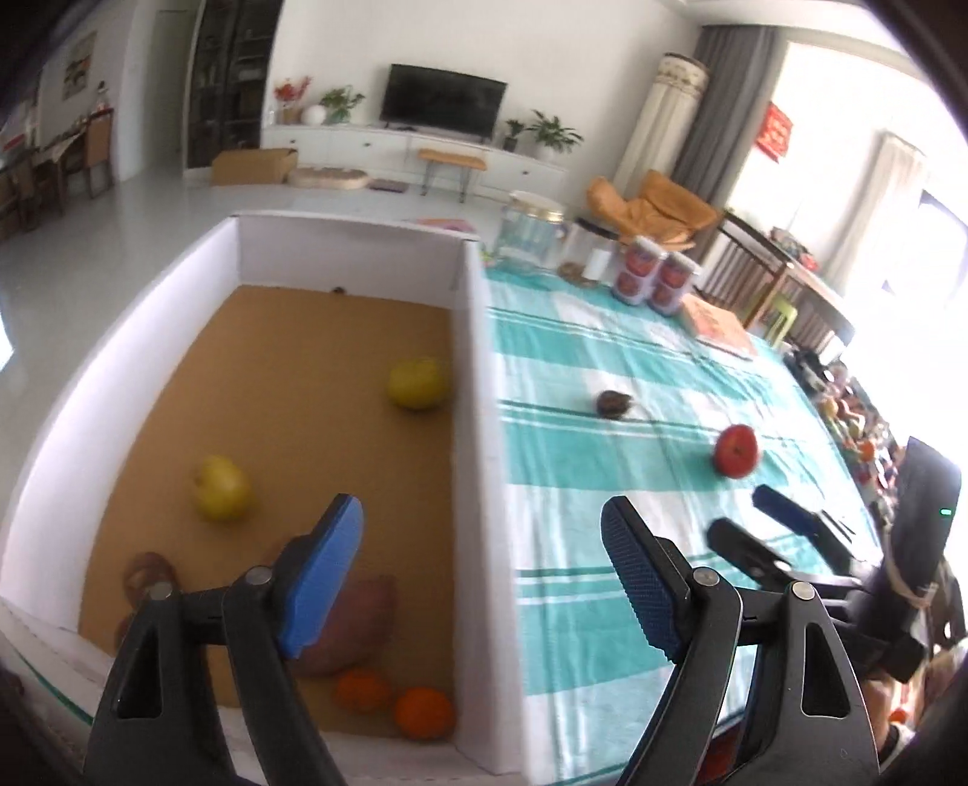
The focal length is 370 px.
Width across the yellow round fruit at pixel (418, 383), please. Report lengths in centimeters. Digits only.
5.0

